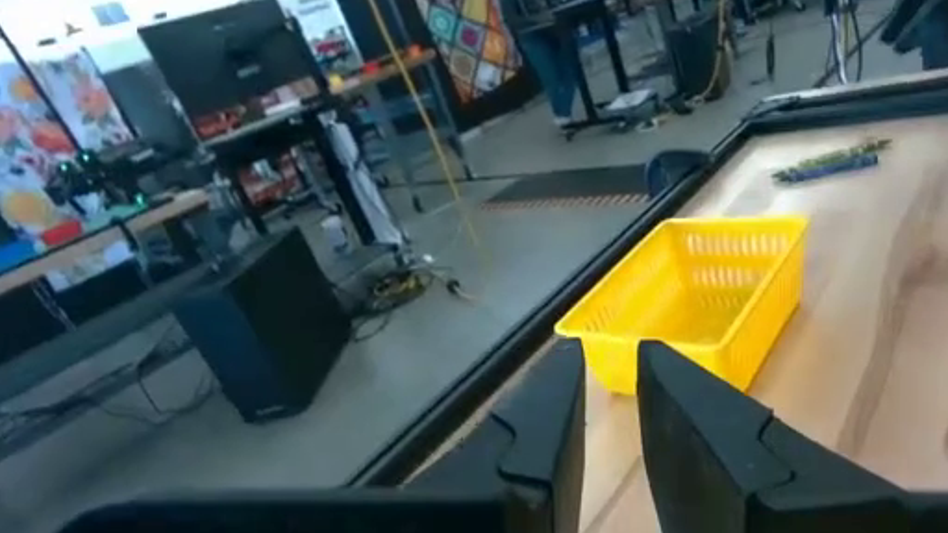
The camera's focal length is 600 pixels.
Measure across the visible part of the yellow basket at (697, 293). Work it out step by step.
Physical size: about 14.4 cm
Opposite edges: (574, 308), (796, 303)
Size in the image = sqrt((796 - 574)^2 + (308 - 303)^2) = 222 px
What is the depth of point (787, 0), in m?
5.40
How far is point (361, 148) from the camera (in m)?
3.37
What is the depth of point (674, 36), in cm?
443.1
